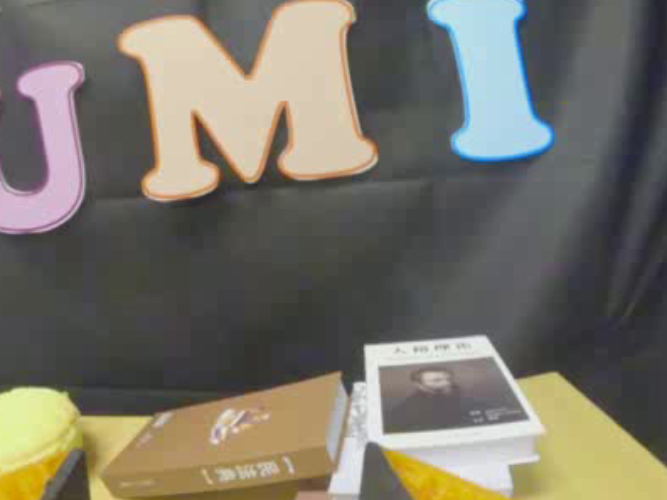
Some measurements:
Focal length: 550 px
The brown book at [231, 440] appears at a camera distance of 24.0 in.
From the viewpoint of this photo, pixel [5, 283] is 33.9 in away.
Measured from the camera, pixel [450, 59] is 35.1 in away.
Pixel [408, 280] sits 37.1 in from the camera.
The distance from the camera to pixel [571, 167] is 36.5 in.
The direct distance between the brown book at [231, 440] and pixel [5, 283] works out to 22.1 in.
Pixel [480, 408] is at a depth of 21.3 in.
